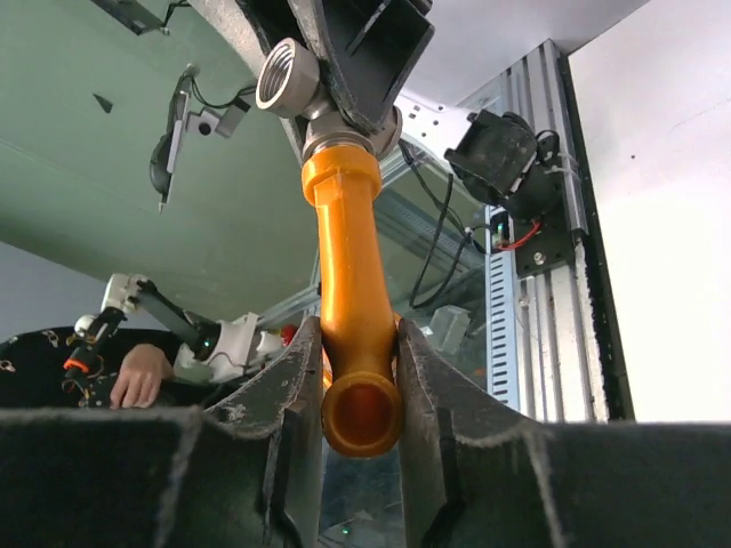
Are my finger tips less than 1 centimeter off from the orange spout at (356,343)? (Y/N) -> N
